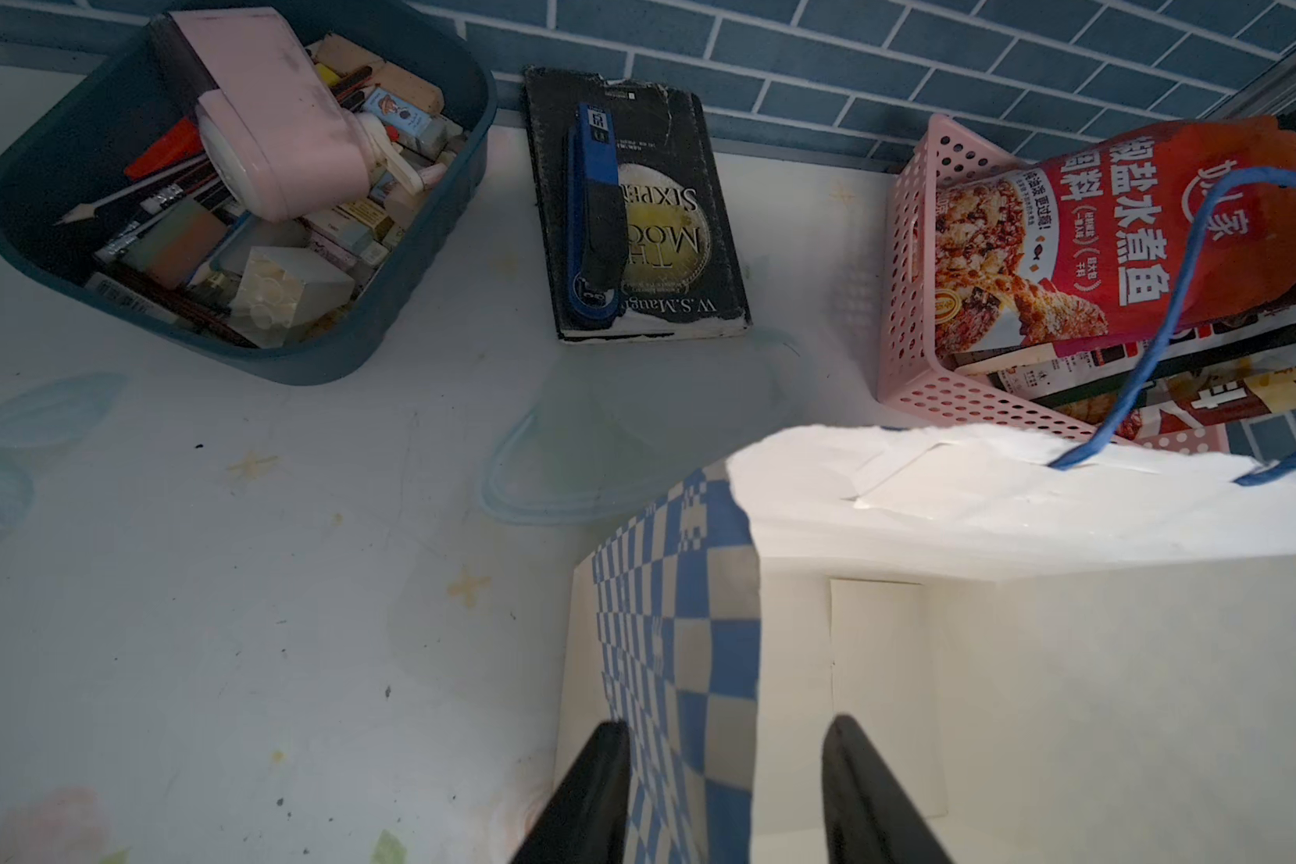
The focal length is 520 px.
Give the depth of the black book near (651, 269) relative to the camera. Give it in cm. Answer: 40.1 cm
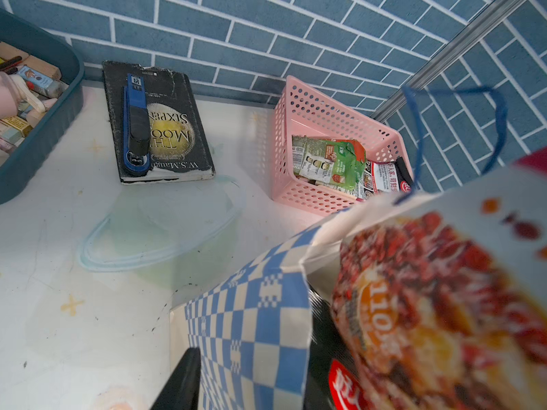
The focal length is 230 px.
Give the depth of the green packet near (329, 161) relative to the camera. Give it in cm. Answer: 48.5 cm
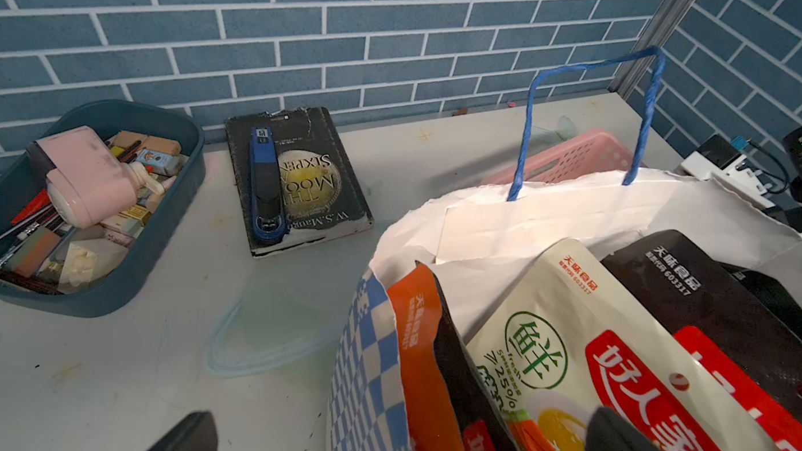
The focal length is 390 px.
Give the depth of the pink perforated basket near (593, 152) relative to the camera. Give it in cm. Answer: 58.5 cm
